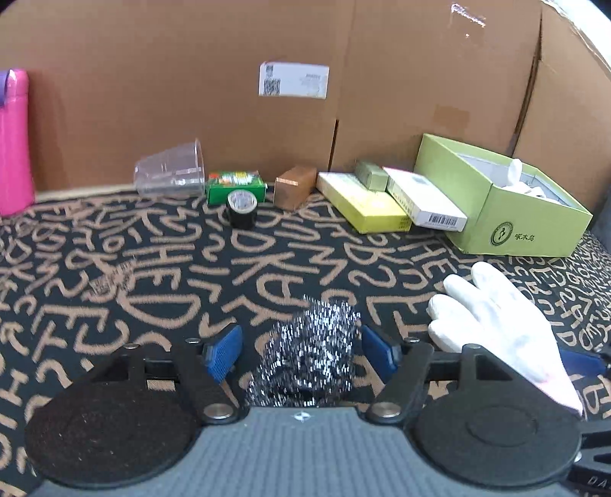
I'm curious, is the black tape roll wider than 0.5 inches? Answer in JSON.
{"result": true}
in this photo, which way does the green packet have to slide to end up at the glove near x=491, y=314: right or left? Answer in JSON.
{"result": "right"}
Imagine someone sliding the glove over to the black tape roll. Right or left, in the image? Answer in JSON.
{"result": "left"}
In relation to the brown box near x=293, y=187, is the glove right or left in the image? Answer in JSON.
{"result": "right"}
to bring the glove to the black tape roll, closer to camera or farther from camera? Answer in JSON.
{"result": "farther"}
Which way does the black tape roll have to go in the picture to reach the glove? Up or down? Answer in JSON.
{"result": "down"}
